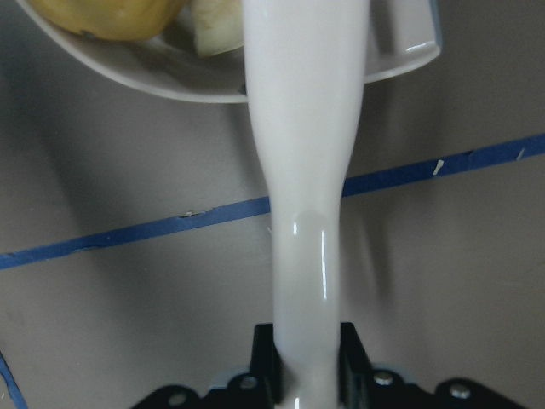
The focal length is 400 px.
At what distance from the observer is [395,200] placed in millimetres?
208

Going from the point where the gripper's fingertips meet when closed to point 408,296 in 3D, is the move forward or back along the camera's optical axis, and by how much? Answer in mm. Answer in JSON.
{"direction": "forward", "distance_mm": 63}

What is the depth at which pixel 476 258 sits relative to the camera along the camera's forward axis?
211mm

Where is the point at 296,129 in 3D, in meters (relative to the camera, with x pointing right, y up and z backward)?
(0.007, 0.024, -0.123)

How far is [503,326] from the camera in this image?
0.720 feet

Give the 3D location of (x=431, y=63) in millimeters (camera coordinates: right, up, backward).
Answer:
(75, 67, -187)

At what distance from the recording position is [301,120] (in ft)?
0.400

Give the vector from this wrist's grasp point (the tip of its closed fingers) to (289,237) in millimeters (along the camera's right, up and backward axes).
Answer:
(-7, 47, 29)

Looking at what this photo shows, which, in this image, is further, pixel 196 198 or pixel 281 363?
pixel 196 198

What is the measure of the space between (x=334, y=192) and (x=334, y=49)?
0.044 meters

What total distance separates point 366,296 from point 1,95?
0.240 meters

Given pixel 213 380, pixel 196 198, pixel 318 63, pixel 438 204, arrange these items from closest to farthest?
pixel 318 63 < pixel 438 204 < pixel 196 198 < pixel 213 380

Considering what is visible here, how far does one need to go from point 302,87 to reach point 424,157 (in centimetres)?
10.6

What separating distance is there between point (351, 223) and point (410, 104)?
0.223 feet

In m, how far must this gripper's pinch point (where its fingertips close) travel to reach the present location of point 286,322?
0.035

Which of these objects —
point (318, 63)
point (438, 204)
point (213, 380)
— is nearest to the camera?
point (318, 63)

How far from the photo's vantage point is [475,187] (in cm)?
20.0

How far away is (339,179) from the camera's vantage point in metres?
0.132

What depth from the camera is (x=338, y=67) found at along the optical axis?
0.392 ft

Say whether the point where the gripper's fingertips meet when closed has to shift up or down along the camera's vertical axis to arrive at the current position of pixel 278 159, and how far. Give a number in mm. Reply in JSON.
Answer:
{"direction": "up", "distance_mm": 73}

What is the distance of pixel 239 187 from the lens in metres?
0.220

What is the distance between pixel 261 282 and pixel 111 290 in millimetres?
99

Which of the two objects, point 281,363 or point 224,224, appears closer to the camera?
point 281,363

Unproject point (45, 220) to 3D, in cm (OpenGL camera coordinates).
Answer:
(-14.2, -0.9, -24.6)

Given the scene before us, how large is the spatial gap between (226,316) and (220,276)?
2.7 cm

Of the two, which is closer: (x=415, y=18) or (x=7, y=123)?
(x=415, y=18)

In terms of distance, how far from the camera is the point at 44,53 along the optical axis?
21.5 cm
